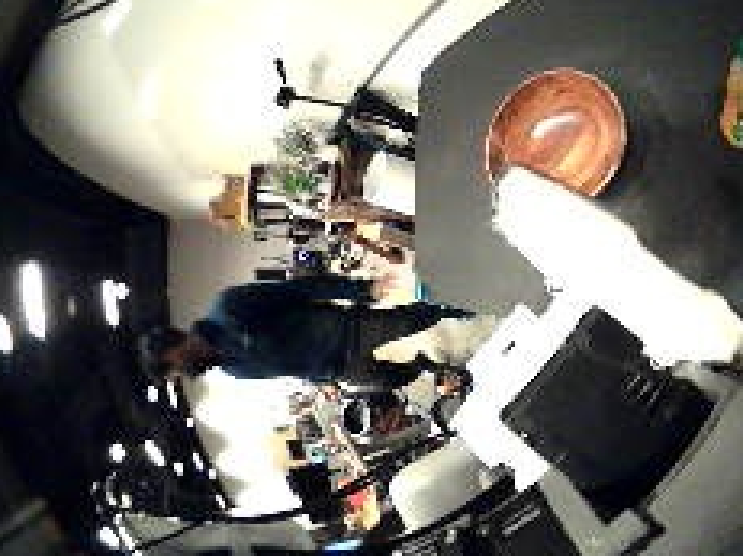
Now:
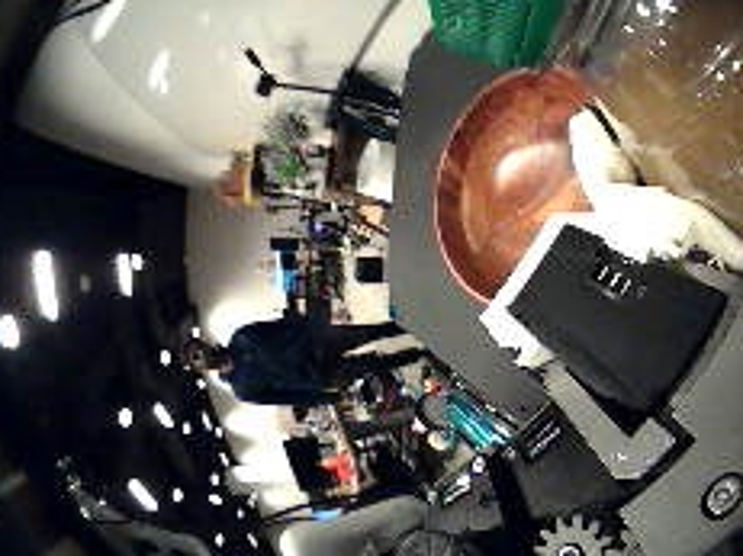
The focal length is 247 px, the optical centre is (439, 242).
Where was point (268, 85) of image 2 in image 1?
[287, 96]
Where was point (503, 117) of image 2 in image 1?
[530, 104]
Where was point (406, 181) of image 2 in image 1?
[430, 179]
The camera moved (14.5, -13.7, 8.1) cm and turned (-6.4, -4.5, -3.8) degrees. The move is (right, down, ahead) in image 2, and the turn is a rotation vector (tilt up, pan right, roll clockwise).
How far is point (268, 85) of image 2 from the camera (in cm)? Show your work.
In image 1: (287, 96)
Lens distortion: too large to triangulate
Estimated depth ≈ 74.6 cm
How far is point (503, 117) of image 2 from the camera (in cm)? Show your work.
In image 1: (530, 104)
Lens distortion: too large to triangulate
Estimated depth ≈ 30.1 cm
